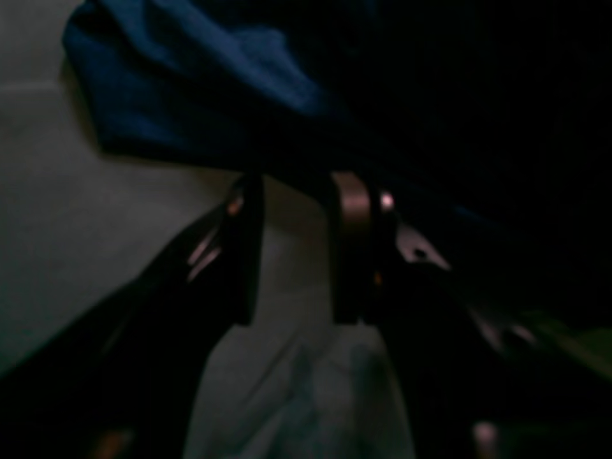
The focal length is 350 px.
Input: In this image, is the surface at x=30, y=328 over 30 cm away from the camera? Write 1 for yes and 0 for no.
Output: 0
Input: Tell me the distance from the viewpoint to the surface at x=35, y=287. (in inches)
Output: I'd estimate 6.4 in.
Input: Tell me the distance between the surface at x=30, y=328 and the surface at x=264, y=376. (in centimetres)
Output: That's roughly 11.0 cm.
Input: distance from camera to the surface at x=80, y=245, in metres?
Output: Around 0.170 m.
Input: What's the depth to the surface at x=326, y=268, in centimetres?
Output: It's roughly 16.9 cm from the lens.
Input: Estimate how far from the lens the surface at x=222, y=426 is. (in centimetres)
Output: The surface at x=222, y=426 sits about 14.7 cm away.
